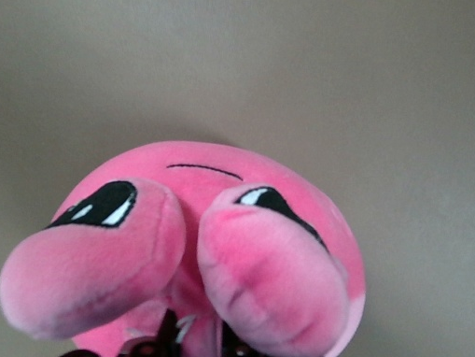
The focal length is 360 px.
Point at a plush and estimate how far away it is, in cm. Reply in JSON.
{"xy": [210, 249], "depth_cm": 12.7}
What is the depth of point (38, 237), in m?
0.125
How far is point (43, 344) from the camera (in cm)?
29.7
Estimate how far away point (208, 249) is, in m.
0.127
